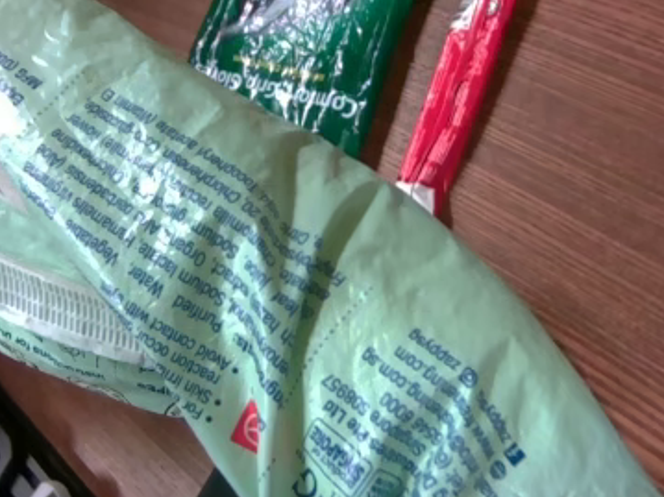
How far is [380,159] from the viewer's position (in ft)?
1.028

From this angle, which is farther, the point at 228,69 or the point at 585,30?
the point at 228,69

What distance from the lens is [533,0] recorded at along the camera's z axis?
292 mm

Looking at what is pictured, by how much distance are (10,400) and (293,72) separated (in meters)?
0.285

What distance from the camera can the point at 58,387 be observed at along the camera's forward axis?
384mm

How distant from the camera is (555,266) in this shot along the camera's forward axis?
0.271m

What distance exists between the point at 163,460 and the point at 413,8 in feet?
0.943

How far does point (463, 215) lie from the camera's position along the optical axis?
0.291 meters

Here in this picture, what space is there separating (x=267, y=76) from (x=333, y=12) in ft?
0.165

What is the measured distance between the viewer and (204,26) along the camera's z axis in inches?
14.43

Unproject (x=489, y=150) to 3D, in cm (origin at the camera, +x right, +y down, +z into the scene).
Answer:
(7.6, -4.8, 29.1)

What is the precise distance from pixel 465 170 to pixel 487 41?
0.206 ft

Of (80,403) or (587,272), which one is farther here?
(80,403)

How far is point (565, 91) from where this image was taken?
28.0 centimetres

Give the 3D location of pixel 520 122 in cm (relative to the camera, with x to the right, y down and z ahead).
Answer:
(9.0, -6.0, 28.6)

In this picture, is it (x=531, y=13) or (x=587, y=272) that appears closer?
(x=587, y=272)

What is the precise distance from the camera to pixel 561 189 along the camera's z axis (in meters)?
0.275
